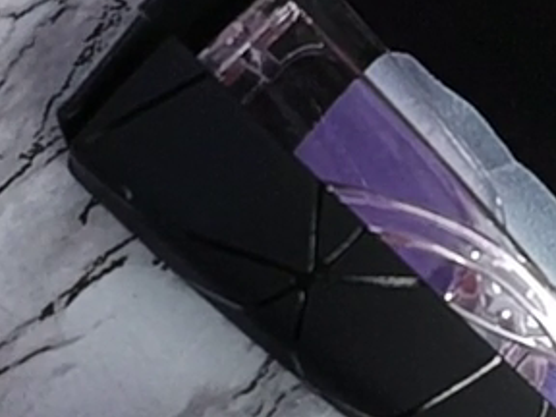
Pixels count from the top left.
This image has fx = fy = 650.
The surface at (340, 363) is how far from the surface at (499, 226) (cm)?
4.1 cm

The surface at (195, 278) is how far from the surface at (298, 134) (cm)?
2.7 cm

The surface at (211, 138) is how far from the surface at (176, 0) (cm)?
1.9 cm

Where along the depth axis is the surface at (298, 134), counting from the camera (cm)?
9.7 cm

